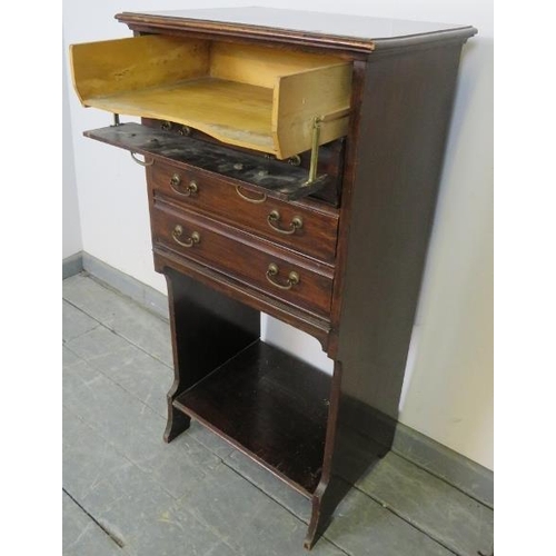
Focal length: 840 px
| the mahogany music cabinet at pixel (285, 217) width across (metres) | 0.48 |
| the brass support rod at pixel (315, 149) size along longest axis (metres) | 0.09 |
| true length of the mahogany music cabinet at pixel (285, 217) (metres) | 0.88 |
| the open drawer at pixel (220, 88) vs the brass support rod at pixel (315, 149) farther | open drawer |
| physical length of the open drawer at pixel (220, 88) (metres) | 0.45 |
